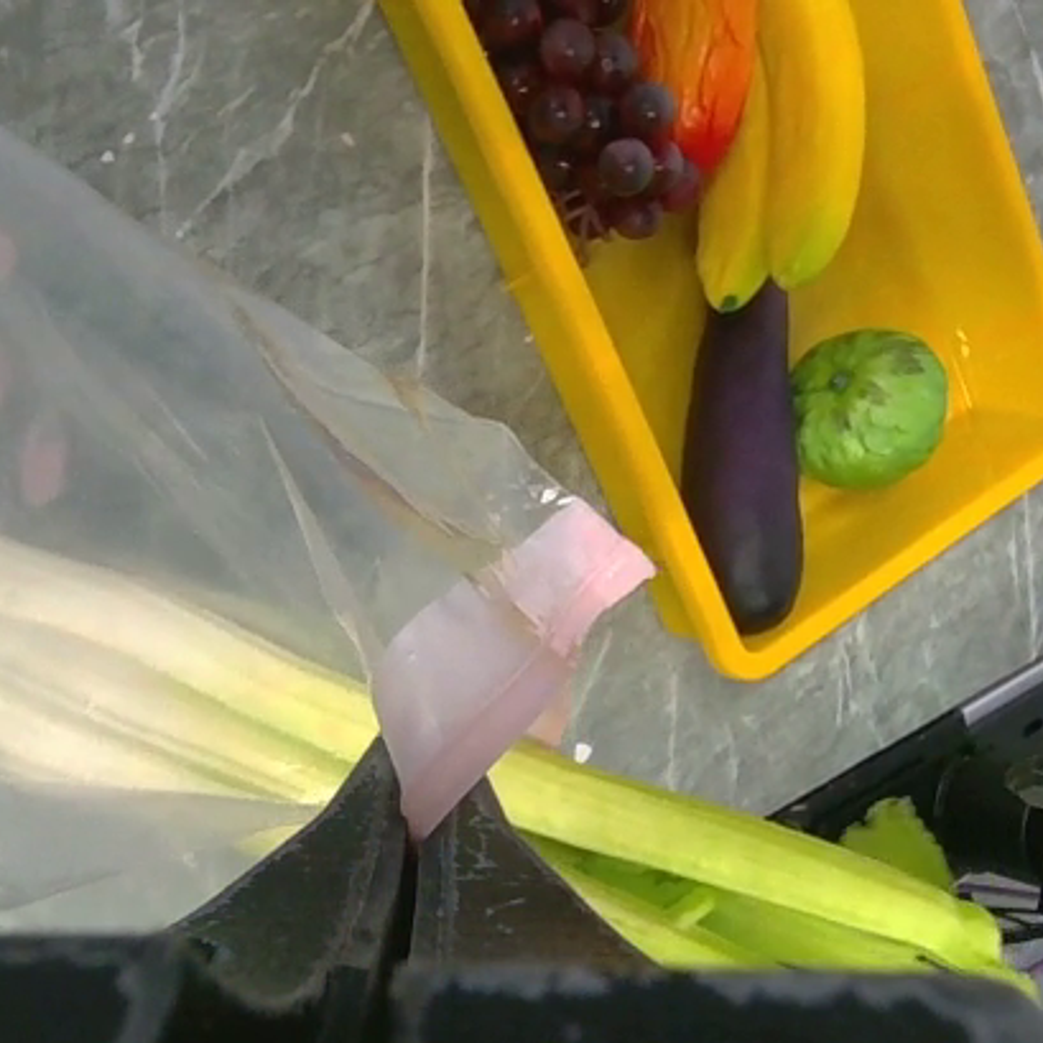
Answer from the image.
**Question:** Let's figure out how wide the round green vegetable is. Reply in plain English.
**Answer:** Best guess: 0.065 m.

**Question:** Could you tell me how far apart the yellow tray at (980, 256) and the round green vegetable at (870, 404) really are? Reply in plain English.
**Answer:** roughly 0.120 m

